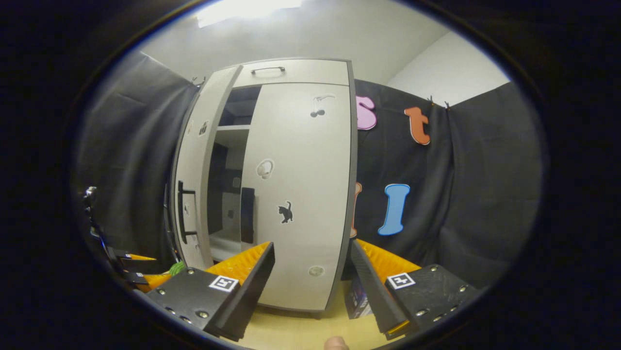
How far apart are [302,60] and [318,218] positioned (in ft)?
1.92

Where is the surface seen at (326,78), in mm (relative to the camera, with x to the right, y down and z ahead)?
(47, -350, 389)

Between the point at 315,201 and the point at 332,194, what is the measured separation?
0.143ft

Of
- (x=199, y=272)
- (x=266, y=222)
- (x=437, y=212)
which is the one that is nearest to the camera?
(x=199, y=272)

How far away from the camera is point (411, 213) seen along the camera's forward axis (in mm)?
748

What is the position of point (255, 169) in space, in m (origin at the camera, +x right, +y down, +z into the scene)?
(-0.139, -0.025, 0.368)

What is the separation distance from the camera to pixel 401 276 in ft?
0.21

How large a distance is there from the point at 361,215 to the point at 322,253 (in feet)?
1.53

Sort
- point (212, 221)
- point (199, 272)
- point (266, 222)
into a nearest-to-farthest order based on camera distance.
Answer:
point (199, 272) → point (266, 222) → point (212, 221)

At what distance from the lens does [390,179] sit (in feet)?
2.45

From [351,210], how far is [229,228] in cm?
59.5

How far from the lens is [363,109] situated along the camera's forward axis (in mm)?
747

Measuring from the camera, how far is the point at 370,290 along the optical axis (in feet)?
0.24

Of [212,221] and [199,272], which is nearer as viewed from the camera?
[199,272]

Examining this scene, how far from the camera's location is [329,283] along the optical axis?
35.9 centimetres

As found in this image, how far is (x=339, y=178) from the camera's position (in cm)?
36.5

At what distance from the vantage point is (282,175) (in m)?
0.37

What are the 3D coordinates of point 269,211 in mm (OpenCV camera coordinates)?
(-102, 90, 361)

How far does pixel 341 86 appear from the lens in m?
0.38

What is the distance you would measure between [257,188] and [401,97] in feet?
3.40

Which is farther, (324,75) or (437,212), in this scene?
(437,212)

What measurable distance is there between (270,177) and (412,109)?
0.95m
